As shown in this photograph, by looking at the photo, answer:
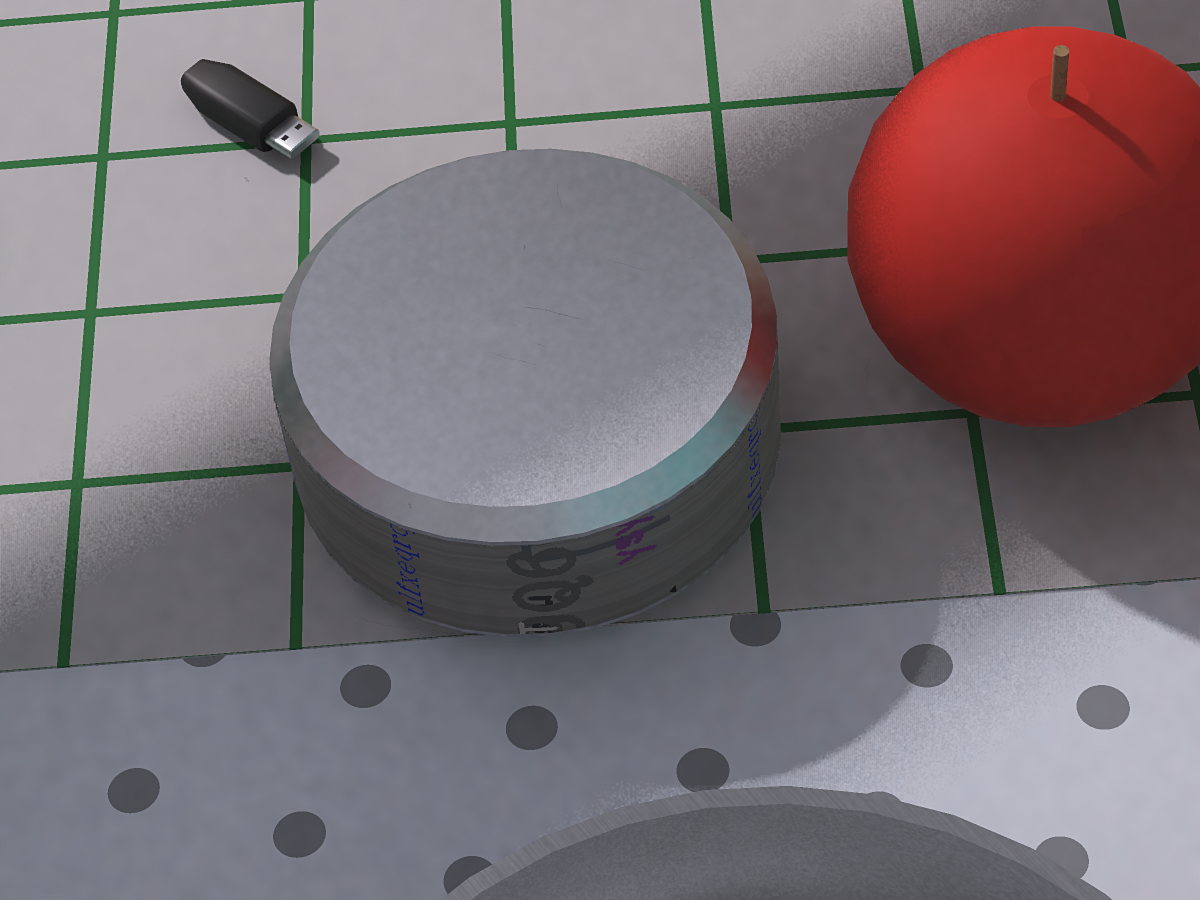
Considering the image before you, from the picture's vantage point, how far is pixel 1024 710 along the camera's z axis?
48.1 cm

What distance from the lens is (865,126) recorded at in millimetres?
561

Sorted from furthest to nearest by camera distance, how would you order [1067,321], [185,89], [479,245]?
[185,89]
[479,245]
[1067,321]

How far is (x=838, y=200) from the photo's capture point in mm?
550

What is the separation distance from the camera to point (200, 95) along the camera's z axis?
0.569m

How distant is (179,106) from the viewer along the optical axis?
577 millimetres

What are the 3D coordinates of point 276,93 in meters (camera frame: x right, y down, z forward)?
(-0.062, -0.068, 0.567)

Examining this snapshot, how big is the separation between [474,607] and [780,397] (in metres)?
0.073

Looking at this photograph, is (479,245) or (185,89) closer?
(479,245)

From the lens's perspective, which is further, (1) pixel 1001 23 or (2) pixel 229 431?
(1) pixel 1001 23

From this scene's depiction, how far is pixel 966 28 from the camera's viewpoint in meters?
0.575

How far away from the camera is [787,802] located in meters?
0.429

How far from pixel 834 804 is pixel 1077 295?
0.096 metres

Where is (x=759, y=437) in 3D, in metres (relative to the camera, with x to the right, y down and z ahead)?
(0.026, -0.002, 0.489)

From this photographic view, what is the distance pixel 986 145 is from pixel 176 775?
16.6cm

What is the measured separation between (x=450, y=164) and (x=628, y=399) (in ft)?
0.203

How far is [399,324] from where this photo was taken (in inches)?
19.42
